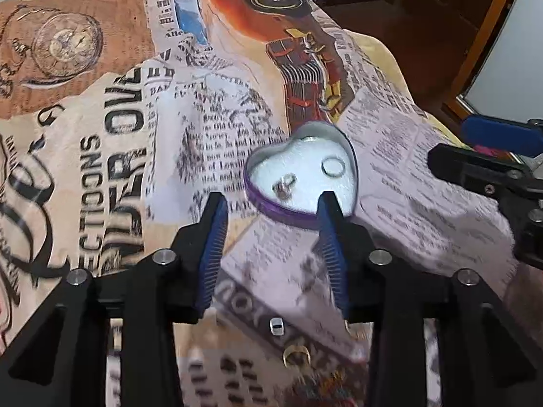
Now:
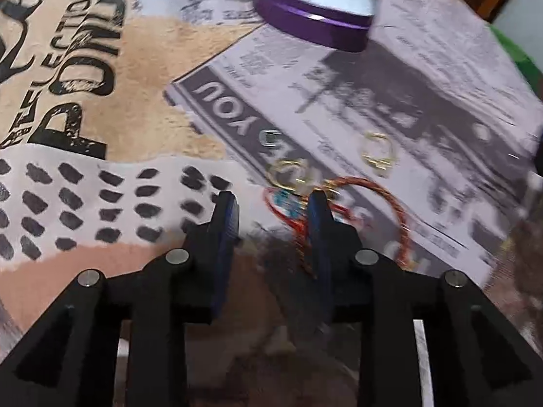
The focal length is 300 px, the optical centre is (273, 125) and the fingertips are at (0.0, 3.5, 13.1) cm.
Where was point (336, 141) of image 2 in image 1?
[330, 325]
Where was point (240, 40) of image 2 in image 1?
[242, 236]
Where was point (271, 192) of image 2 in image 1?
[284, 367]
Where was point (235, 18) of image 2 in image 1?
[235, 210]
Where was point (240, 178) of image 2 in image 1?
[260, 359]
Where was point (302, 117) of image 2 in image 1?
[301, 306]
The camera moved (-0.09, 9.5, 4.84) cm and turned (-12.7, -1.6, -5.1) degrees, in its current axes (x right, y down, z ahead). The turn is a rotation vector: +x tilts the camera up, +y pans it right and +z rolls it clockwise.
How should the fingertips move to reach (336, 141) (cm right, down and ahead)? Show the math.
Same point in image 1: (330, 325)
Lens distortion: too large to triangulate
Depth by eye ≈ 16.2 cm
Right of the camera = (x − centre x) × depth ÷ focal length = (336 − 273) × 16.2 ÷ 300 = 3.4 cm
Down from the camera = (y − centre y) × depth ÷ focal length = (141 − 125) × 16.2 ÷ 300 = 0.9 cm
From the fingertips = (right, down, depth) − fingertips = (3.4, 0.9, 16.2) − (0.0, 3.5, 13.1) = (3.4, -2.6, 3.1) cm
Between the fingers? no
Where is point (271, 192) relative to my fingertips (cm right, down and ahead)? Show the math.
Same point in image 1: (284, 367)
Lens distortion: too large to triangulate
Depth by eye ≈ 14.3 cm
Right of the camera = (x − centre x) × depth ÷ focal length = (271 − 273) × 14.3 ÷ 300 = -0.1 cm
Down from the camera = (y − centre y) × depth ÷ focal length = (192 − 125) × 14.3 ÷ 300 = 3.2 cm
From the fingertips = (right, down, depth) − fingertips = (-0.1, 3.2, 14.3) − (0.0, 3.5, 13.1) = (-0.1, -0.3, 1.2) cm
Between the fingers? maybe
